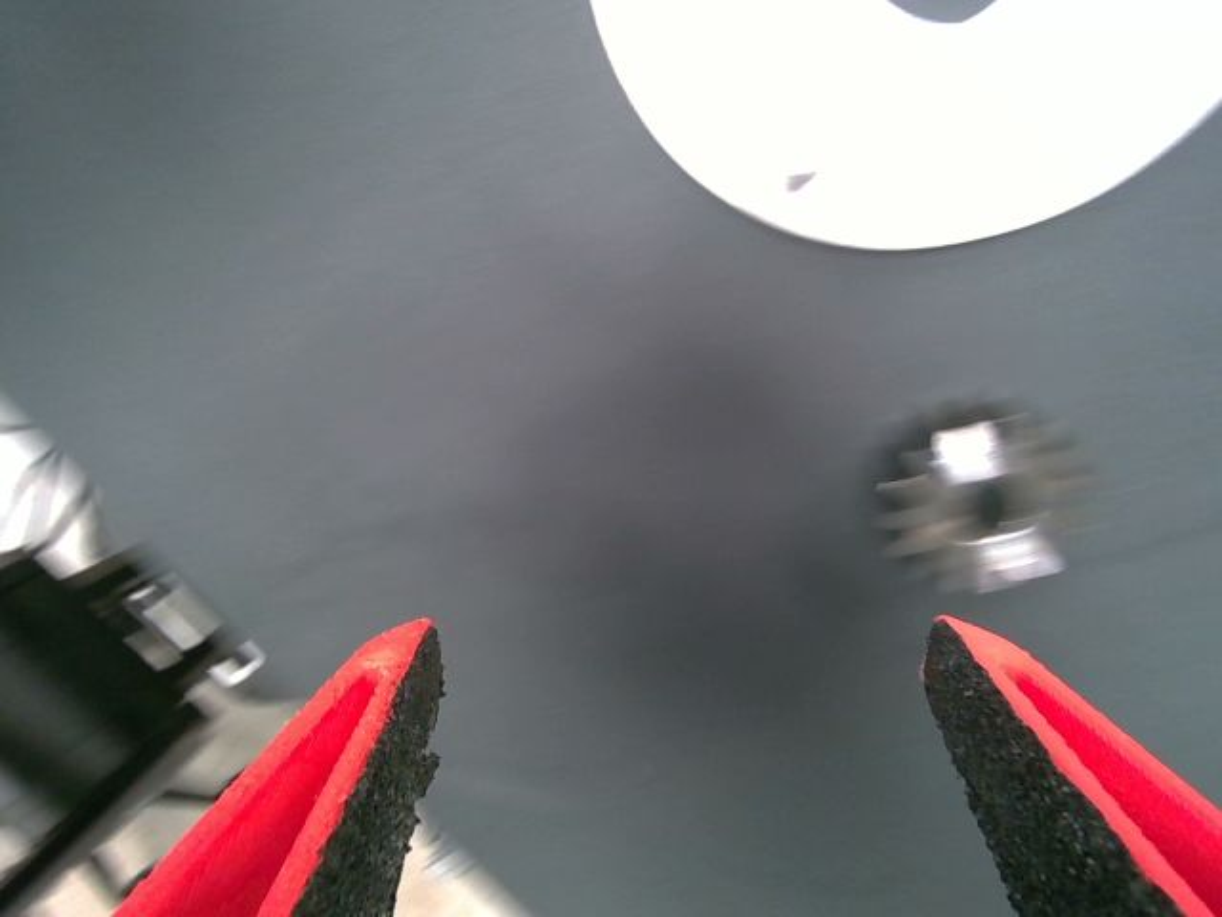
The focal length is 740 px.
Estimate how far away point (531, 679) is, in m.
0.22
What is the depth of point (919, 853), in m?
0.23
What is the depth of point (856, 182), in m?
0.16
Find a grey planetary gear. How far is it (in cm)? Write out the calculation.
Location: (982, 486)
Edge pixels: (955, 590), (1003, 405)
Size in pixels = √((1003 - 955)² + (590 - 405)²) = 191 px
Physical size ≈ 5.0 cm
Distance = focal length × physical size / size in pixels = 740 × 5.0 / 191 = 19.4 cm
